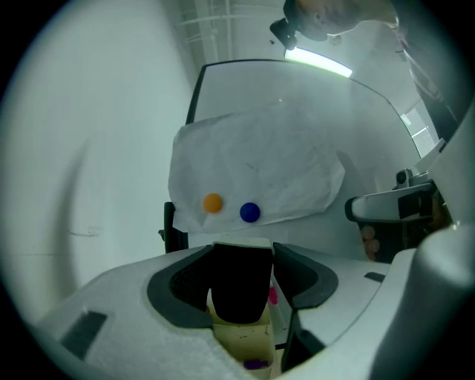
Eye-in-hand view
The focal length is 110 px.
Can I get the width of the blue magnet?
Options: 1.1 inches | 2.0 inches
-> 1.1 inches
